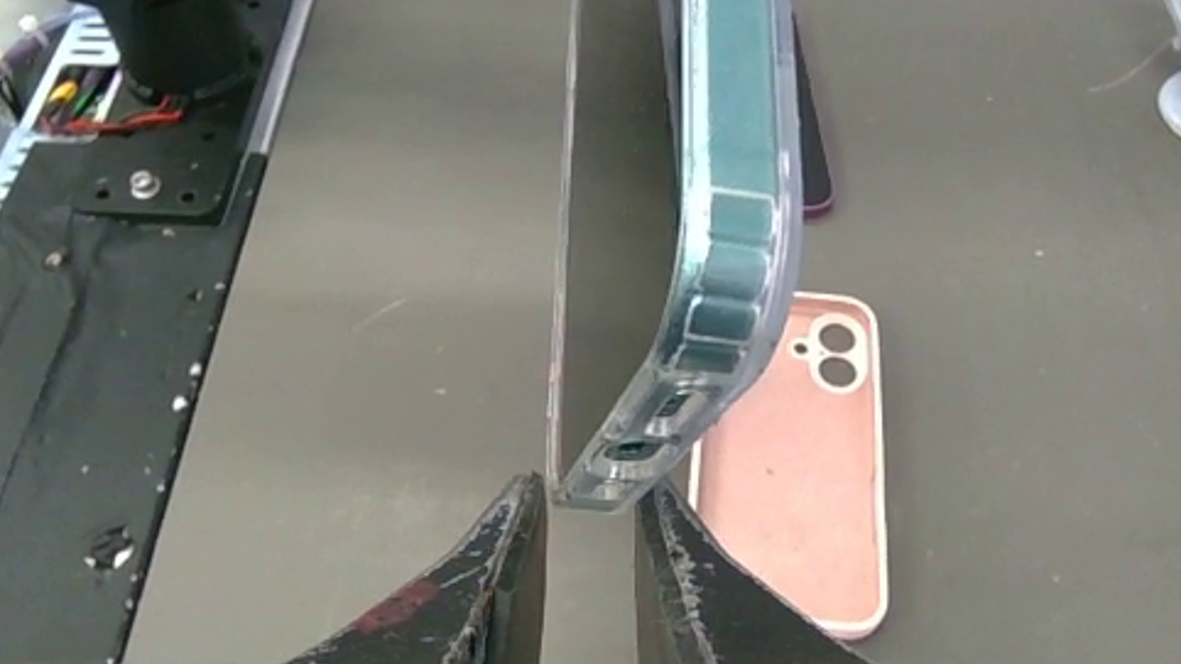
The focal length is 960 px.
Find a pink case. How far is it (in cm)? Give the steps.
Pixel: (787, 471)
Endpoints: (691, 471), (879, 465)
Size in the image = √((879 − 691)² + (471 − 465)²) = 188 px
Actual size ≈ 7.7 cm
Depth = focal length × actual size / size in the image = 960 × 7.7 / 188 = 39.3 cm
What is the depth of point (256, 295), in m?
0.433
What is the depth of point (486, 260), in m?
0.445
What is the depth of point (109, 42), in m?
0.515
